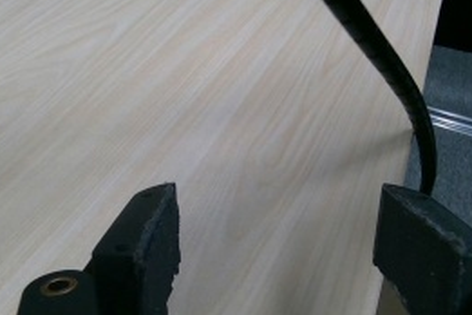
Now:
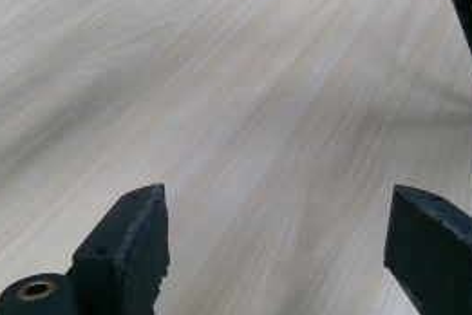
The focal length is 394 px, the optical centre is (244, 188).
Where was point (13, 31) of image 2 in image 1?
out of view
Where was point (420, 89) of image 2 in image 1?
[355, 80]
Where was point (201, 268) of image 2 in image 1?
hidden
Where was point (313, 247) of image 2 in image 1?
[241, 237]
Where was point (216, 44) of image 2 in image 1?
[155, 44]
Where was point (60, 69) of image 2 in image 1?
out of view
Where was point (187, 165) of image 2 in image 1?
[119, 164]
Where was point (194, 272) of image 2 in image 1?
hidden
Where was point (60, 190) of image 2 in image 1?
out of view
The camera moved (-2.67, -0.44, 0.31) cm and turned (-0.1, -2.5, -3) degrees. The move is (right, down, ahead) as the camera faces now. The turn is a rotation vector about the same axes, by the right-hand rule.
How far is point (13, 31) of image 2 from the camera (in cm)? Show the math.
In image 1: out of view, so can't triangulate
Depth: about 29.1 cm
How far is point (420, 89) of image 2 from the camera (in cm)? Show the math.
In image 1: (355, 80)
Lens distortion: small
Without the rotation = (355, 80) rotated by (0.1, 2.5, 3) degrees = (379, 84)
Parallax in x = 379 - 420 = -41 px
Pixels from centre = 379 - 244 = 135 px
Depth = (focal length * move right - pixels from centre * move ahead) / parallax = (394 * (-2.67) - 135 * 0.31) / (-41) = (-1051.98 - 41.85) / (-41) = -1093.83 / (-41) = 26.7 cm
